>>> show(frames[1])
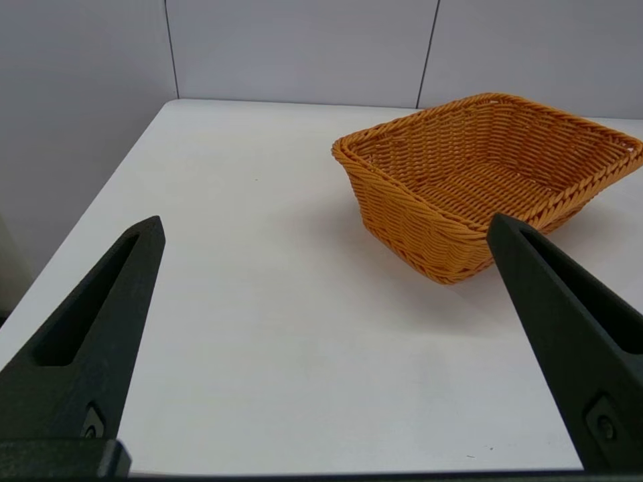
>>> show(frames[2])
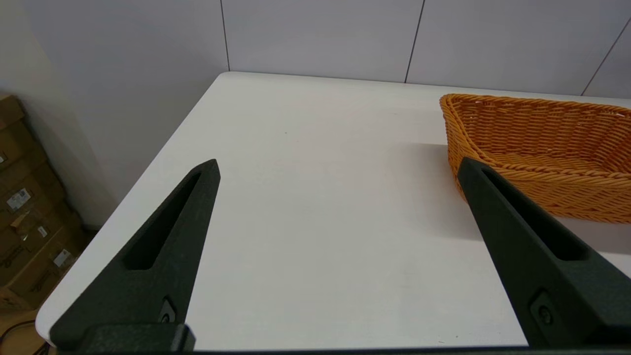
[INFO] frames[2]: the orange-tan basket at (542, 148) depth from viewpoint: 495 mm
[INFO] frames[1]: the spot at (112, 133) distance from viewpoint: 746 mm
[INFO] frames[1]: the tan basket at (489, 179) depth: 534 mm
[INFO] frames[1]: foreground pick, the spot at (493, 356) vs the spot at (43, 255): The spot at (493, 356)
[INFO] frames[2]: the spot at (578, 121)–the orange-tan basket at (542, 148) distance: 58 mm
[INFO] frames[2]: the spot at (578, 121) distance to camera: 470 mm
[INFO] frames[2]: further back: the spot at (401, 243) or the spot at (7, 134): The spot at (7, 134)
